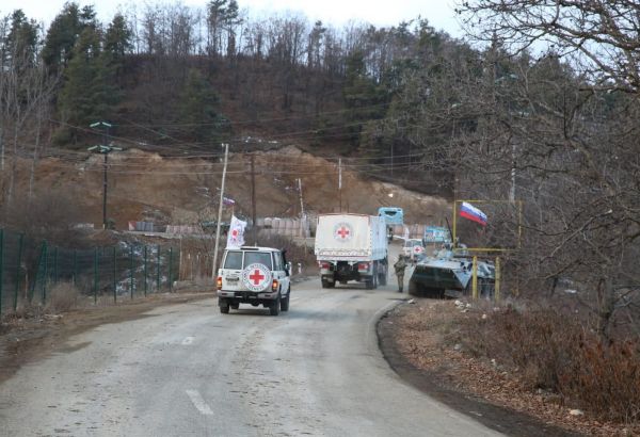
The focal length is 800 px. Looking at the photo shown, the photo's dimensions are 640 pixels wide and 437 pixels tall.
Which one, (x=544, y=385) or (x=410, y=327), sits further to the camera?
(x=410, y=327)

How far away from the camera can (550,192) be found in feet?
52.4

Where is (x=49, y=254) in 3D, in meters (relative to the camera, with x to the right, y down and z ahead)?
(-8.93, 1.18, 26.34)

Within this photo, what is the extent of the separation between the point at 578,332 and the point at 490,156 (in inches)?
151

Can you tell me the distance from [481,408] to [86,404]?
5.33m

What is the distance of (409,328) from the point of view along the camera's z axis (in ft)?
72.6

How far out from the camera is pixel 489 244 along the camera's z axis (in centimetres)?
2680

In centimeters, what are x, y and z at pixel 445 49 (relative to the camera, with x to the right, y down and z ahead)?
(262, -353, 1666)

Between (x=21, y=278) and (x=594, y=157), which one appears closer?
(x=594, y=157)

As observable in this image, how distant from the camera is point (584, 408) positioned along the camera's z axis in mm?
10953

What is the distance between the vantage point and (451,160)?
12.4 m

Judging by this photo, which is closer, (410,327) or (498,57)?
(498,57)

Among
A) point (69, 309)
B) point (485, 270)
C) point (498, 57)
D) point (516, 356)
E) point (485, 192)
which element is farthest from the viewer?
point (485, 270)

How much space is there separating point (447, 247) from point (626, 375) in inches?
1077

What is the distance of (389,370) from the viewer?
1437 centimetres

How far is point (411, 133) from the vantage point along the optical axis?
44.5 feet

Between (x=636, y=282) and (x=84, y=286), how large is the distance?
21248mm

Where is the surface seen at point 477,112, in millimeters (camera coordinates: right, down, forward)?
(2265, -1528, 11484)

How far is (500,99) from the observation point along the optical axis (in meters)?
11.8

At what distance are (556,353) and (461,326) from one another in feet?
22.7

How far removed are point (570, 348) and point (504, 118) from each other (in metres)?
3.73

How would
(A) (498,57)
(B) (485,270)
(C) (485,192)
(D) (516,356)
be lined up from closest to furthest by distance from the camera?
(A) (498,57)
(D) (516,356)
(C) (485,192)
(B) (485,270)

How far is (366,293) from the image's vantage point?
36844mm
